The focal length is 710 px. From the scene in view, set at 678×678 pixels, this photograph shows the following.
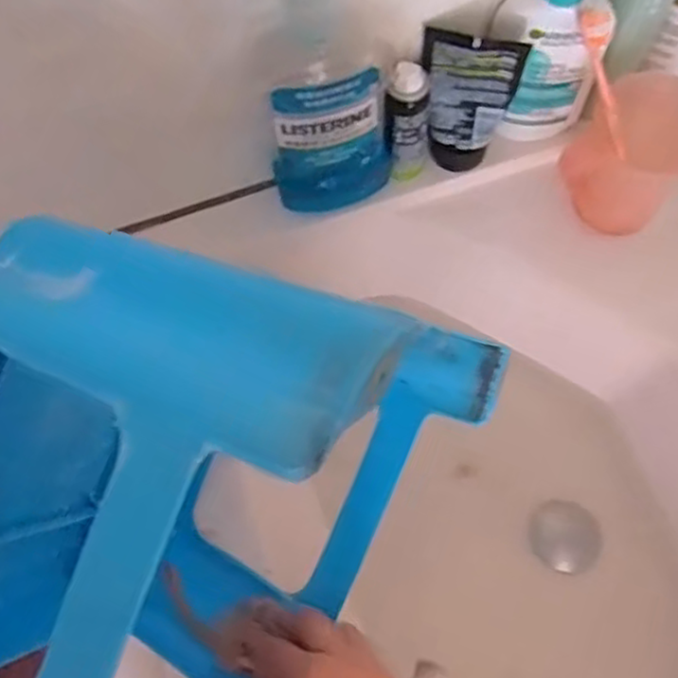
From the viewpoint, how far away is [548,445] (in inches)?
25.18

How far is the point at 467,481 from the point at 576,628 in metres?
0.15

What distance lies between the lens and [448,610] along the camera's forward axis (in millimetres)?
640

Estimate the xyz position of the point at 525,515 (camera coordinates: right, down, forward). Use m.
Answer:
(0.168, 0.160, 0.643)

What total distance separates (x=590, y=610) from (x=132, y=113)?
0.54m

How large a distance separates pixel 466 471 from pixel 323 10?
414 mm

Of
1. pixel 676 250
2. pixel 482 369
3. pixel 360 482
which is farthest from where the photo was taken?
pixel 676 250

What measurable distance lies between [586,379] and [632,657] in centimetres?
22.9

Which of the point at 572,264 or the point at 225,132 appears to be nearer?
the point at 225,132

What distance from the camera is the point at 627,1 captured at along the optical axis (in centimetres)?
48.9

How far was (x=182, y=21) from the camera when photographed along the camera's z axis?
41.6cm

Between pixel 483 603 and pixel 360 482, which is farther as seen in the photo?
pixel 483 603

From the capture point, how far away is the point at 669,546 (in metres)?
0.58

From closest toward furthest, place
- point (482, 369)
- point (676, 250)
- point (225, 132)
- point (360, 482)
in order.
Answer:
point (482, 369) < point (360, 482) < point (225, 132) < point (676, 250)

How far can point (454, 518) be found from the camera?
2.141 feet

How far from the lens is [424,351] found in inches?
16.82

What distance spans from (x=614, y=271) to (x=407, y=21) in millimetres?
278

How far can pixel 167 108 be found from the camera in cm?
48.5

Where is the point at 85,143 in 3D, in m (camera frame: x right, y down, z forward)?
(-0.176, -0.136, 0.495)

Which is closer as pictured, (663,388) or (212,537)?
(212,537)

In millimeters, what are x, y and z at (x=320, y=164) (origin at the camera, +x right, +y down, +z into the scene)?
(-14, -130, 530)

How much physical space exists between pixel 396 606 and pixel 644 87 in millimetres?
497

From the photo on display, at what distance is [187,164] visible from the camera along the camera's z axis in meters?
0.55
